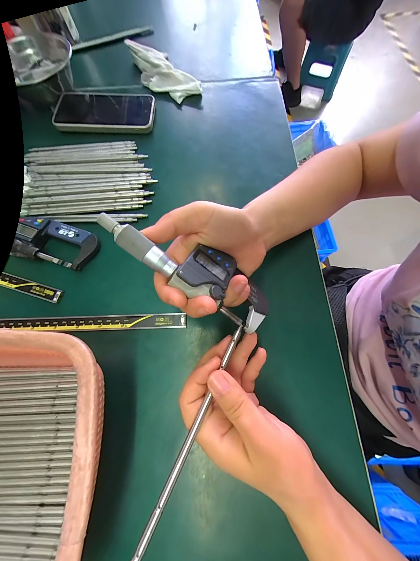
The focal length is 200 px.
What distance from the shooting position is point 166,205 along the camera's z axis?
0.951 feet

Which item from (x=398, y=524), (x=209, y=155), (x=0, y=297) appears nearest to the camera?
(x=0, y=297)

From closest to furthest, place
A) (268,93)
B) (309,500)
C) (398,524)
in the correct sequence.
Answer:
(309,500) < (268,93) < (398,524)

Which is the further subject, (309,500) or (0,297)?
(0,297)

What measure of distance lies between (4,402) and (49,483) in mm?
84

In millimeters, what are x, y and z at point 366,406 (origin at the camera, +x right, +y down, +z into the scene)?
(226, 182, 291)

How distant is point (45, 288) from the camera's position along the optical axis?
241mm

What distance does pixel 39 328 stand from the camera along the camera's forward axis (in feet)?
0.738

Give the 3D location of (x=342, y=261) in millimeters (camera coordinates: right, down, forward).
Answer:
(754, -111, 1148)

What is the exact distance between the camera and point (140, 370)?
218 mm

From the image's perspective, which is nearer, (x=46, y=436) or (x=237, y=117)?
(x=46, y=436)

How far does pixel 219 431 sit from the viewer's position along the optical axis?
143 mm

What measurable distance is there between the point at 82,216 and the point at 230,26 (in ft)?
1.918

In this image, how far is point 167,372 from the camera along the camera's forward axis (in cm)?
21.7

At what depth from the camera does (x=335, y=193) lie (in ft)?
0.788

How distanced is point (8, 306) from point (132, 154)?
25.5 centimetres

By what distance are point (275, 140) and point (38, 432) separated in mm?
459

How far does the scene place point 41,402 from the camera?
0.191 metres

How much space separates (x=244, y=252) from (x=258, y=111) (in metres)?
0.287

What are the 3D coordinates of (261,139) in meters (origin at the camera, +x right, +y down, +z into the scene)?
(0.081, -0.218, 0.313)

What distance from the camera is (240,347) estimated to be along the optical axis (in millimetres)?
179

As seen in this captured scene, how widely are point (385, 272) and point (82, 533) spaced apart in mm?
453

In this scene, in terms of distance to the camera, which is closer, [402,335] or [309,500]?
[309,500]
